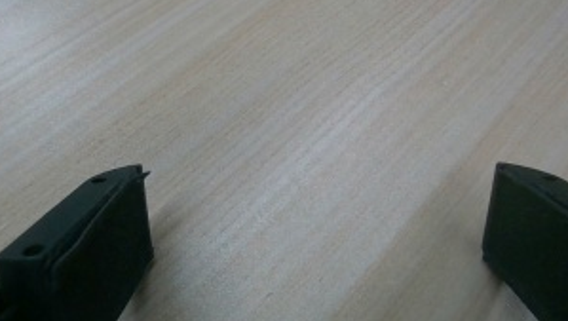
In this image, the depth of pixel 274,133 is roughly 12 centimetres.
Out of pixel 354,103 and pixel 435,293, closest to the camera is pixel 435,293.
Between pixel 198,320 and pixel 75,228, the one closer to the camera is pixel 75,228.
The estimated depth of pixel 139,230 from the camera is 8 centimetres.
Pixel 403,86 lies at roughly 13 centimetres from the camera.
